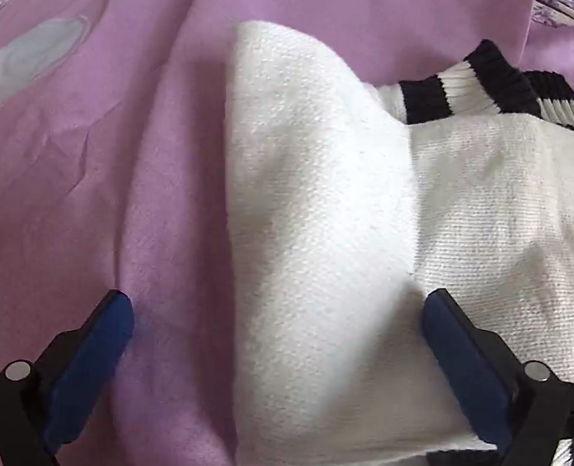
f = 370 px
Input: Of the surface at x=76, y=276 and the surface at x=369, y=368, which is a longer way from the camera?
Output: surface at x=76, y=276
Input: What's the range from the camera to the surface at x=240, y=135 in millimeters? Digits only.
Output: 112
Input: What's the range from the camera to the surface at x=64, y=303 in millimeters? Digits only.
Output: 116
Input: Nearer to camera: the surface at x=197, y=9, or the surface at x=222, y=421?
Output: surface at x=222, y=421
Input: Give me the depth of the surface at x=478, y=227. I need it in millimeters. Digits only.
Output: 121
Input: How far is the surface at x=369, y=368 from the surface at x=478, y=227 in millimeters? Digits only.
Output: 66
